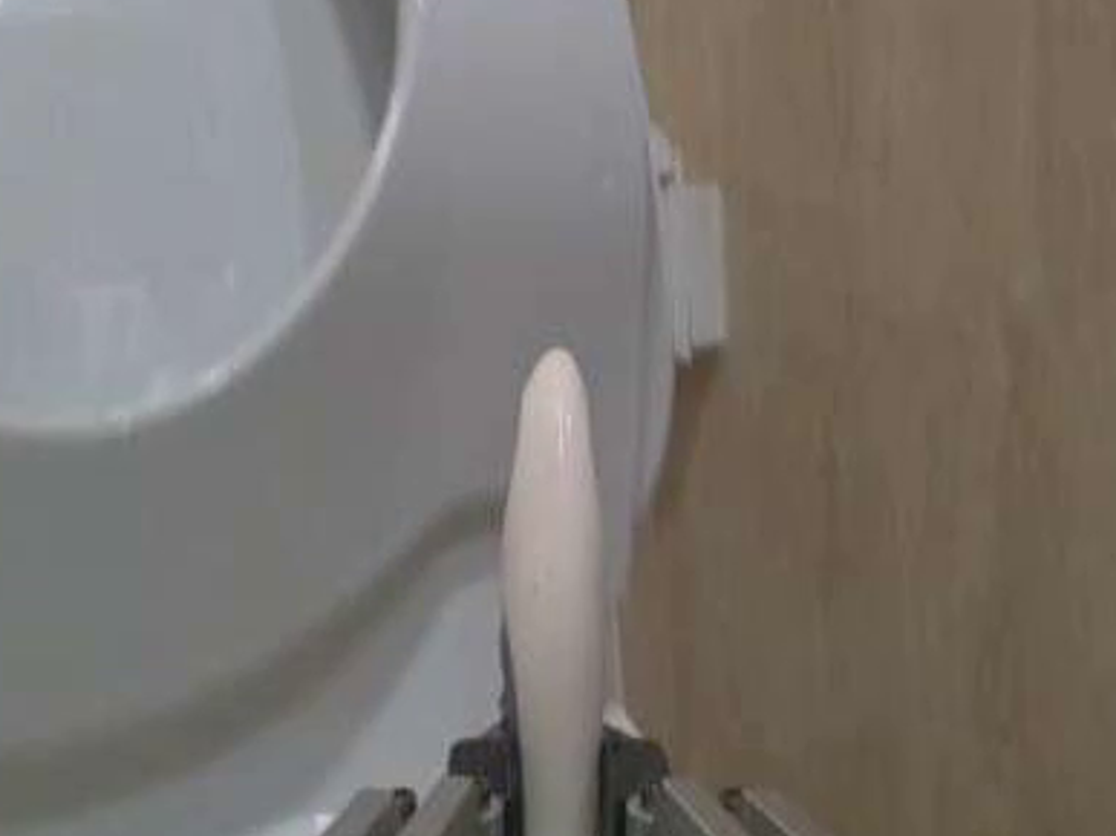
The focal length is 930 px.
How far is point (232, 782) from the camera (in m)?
0.264
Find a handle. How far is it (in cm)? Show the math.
Pixel: (555, 606)
Opposite edges: (506, 615), (607, 608)
Size in the image = √((607 − 506)² + (615 − 608)²) = 101 px
Physical size ≈ 2.0 cm
Depth = focal length × physical size ÷ size in the image = 930 × 2.0 ÷ 101 = 18.4 cm
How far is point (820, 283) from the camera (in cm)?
62.2
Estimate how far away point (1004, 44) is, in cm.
52.0
